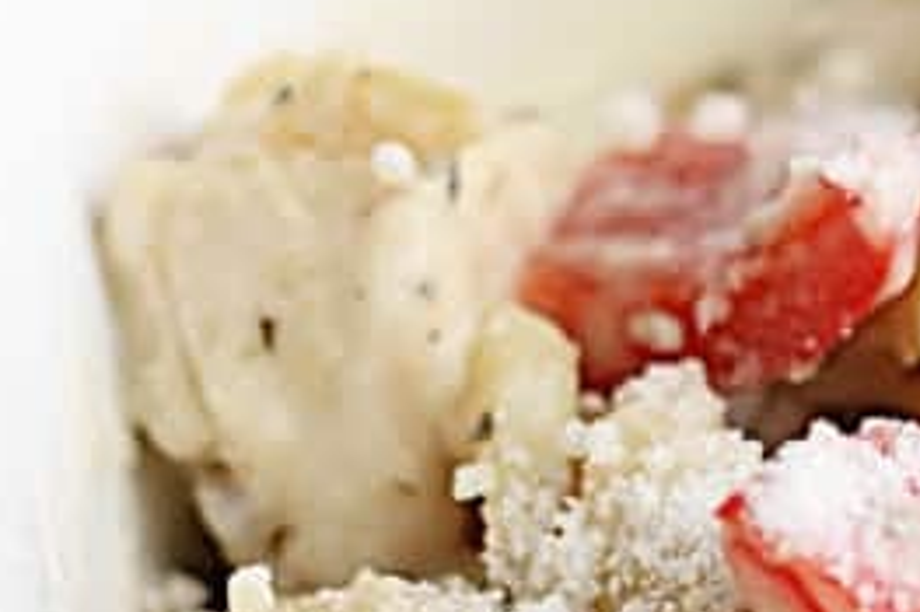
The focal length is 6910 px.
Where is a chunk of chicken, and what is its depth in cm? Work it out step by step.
Position in the image: (320, 309)
Edges: (281, 578), (358, 64)
Apparent size = √((358 - 281)² + (578 - 64)²) = 520 px
Actual size ≈ 2.5 cm
Distance from the camera = focal length · actual size / apparent size = 6910 · 2.5 / 520 = 33.2 cm
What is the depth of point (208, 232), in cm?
33.5
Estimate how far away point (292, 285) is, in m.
0.333
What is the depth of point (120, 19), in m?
0.344
